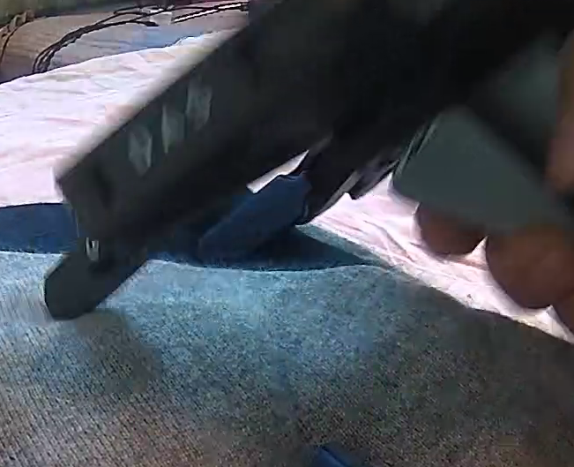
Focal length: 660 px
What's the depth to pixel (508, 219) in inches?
5.4 in
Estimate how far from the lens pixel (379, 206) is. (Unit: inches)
13.0 in
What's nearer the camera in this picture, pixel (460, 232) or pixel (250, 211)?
pixel (460, 232)
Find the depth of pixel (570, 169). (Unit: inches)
4.7 in
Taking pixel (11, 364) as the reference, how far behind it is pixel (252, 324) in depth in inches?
1.0 in
